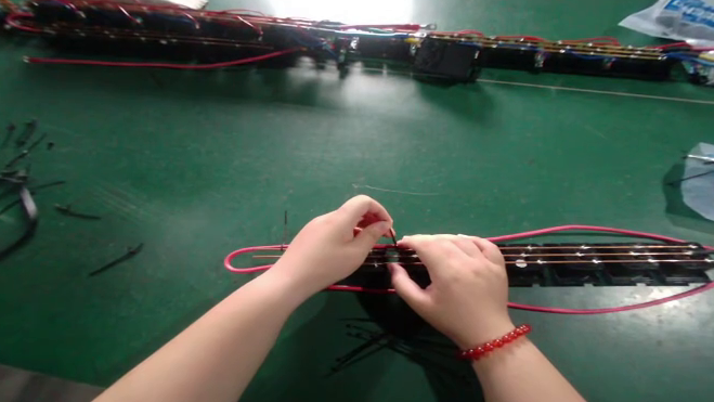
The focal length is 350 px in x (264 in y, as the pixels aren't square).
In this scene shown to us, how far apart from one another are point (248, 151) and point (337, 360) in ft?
1.182

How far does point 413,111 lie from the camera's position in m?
0.506

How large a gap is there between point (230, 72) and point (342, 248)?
48.9 cm

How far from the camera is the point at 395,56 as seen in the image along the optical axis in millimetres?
594

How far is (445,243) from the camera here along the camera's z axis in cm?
30.9

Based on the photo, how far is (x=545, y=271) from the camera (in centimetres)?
33.2

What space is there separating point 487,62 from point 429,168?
0.261 m

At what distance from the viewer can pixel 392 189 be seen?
42.8cm

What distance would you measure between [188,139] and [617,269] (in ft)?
1.870

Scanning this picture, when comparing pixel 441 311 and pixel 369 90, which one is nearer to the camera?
pixel 441 311

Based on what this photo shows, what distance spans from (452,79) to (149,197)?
479 millimetres

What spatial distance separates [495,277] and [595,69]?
1.571 feet

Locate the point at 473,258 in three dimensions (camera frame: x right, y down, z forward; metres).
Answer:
(0.104, 0.068, 0.297)

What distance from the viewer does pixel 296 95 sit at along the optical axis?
0.551m

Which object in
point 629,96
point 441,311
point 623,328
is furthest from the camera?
point 629,96

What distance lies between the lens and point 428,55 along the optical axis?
52.0 cm

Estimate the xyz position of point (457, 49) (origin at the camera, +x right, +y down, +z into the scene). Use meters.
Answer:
(0.147, -0.290, 0.509)

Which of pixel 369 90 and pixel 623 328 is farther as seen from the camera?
pixel 369 90

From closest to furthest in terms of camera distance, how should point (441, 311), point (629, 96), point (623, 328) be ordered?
point (441, 311) → point (623, 328) → point (629, 96)

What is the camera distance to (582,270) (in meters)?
0.326

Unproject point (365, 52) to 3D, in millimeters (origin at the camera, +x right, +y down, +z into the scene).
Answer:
(16, -327, 597)

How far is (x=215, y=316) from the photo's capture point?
10.27 inches
